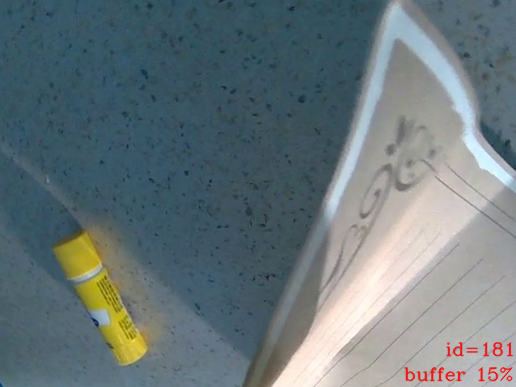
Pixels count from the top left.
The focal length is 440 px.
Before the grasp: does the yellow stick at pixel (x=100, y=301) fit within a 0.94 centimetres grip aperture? Nope
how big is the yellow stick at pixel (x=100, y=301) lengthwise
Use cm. 10.0 centimetres
